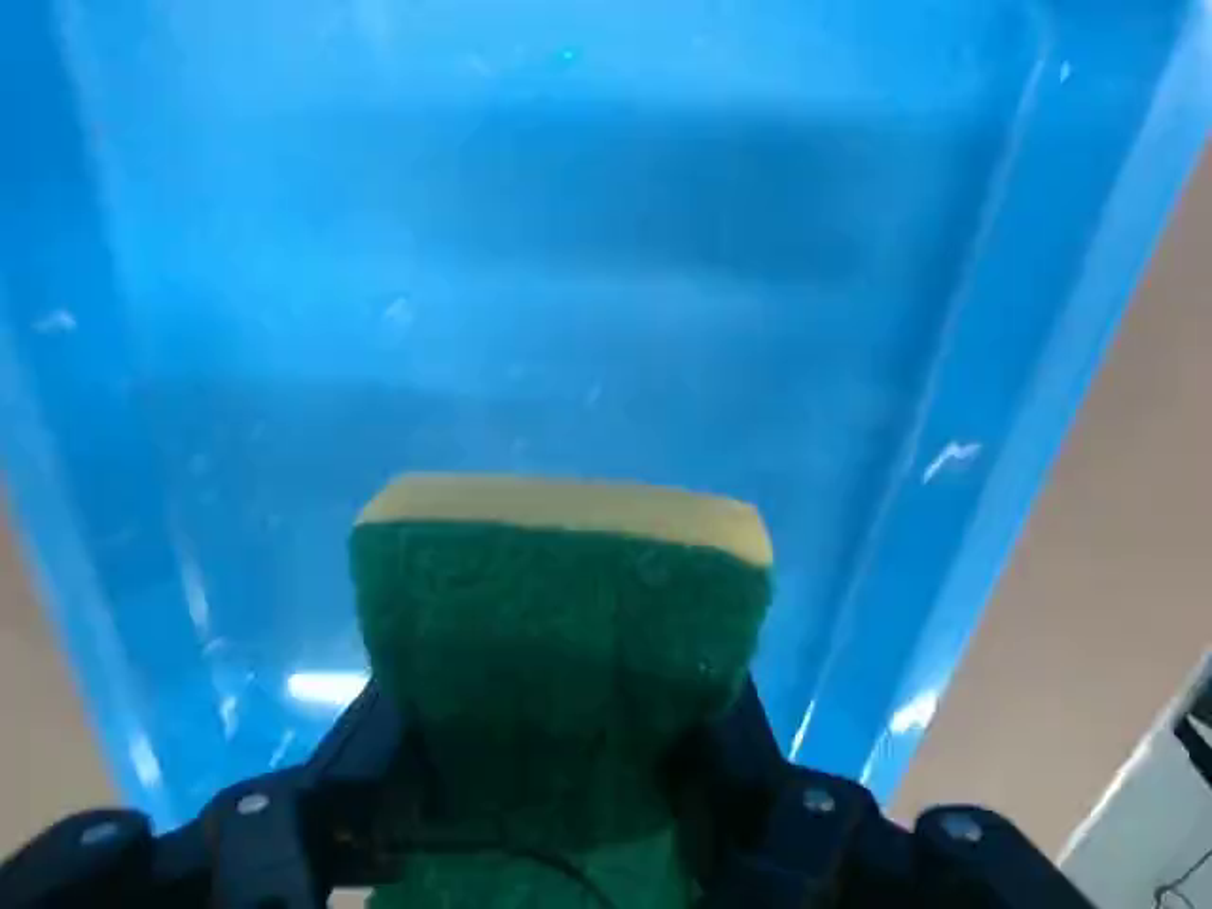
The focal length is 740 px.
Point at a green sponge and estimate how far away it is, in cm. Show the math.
Position in the image: (553, 625)
Edge pixels: (389, 692), (735, 692)
Size in pixels = 735 - 389 = 346 px
Physical size: about 5.4 cm
Depth = focal length * physical size / size in pixels = 740 * 5.4 / 346 = 11.5 cm
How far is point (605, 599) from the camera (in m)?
0.11
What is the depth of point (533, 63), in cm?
16.3
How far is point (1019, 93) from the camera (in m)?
0.17
